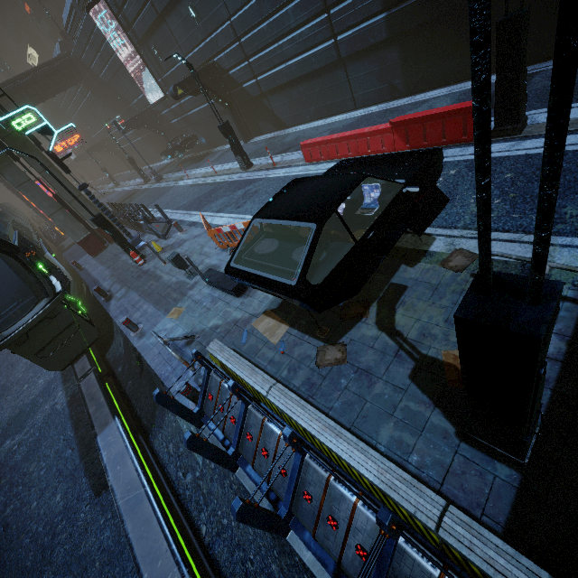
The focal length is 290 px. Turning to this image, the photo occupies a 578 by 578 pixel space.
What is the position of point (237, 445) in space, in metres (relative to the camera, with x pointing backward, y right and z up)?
(-4.38, -0.77, -2.37)

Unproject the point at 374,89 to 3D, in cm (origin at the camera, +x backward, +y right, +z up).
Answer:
(-1355, 400, 934)

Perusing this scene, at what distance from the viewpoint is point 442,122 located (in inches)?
321

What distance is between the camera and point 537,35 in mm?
9227

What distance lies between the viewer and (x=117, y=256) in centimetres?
1539

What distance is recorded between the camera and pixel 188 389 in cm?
555

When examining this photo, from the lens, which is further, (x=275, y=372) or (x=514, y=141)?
(x=514, y=141)

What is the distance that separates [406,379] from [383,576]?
2.31 metres

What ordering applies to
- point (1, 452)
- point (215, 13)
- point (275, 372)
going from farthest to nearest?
point (215, 13)
point (1, 452)
point (275, 372)

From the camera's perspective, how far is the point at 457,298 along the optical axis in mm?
4902

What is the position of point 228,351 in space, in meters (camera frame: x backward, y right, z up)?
(-5.24, -1.09, -1.14)

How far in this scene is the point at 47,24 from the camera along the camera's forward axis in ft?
156

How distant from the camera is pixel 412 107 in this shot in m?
11.8

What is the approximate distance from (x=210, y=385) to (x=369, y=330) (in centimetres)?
302

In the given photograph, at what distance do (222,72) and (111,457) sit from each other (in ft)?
69.7

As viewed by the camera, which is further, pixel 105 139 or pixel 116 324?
pixel 105 139

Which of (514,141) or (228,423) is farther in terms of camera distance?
(514,141)

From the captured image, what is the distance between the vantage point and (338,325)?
563cm

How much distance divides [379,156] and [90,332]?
10635 mm

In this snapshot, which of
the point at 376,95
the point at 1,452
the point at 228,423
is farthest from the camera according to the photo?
the point at 376,95

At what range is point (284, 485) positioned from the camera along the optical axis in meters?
3.66

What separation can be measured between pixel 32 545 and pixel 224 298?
7.02 metres

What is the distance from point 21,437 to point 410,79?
2003 centimetres
